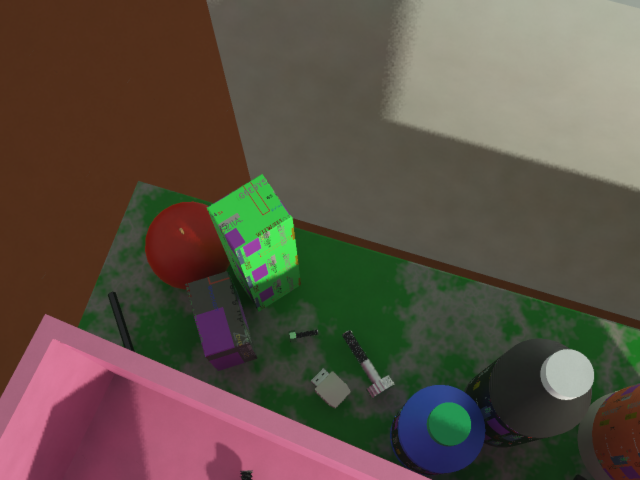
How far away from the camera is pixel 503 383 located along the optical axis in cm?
54.8

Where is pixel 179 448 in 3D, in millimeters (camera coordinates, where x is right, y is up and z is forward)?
(-122, -180, 685)

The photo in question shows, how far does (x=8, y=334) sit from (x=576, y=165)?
0.99 metres

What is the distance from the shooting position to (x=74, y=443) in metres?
0.67

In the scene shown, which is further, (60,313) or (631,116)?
(60,313)

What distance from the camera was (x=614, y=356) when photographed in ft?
2.33

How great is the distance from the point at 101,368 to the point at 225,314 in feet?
0.39

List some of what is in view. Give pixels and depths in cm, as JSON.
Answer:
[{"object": "bottle", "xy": [438, 431], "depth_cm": 56.1}, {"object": "box", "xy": [221, 321], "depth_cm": 64.1}]

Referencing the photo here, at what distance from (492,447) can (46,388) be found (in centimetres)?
37.2

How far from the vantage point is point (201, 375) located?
707 mm

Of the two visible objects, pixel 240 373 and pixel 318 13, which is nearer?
pixel 240 373

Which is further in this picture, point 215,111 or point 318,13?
point 215,111

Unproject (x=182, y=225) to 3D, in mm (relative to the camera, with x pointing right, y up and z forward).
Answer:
(-117, 12, 674)

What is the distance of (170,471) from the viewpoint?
0.68m

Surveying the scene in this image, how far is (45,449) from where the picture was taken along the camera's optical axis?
613mm

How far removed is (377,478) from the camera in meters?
0.52

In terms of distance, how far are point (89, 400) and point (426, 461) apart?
286 mm

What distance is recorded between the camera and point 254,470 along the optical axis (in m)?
0.68
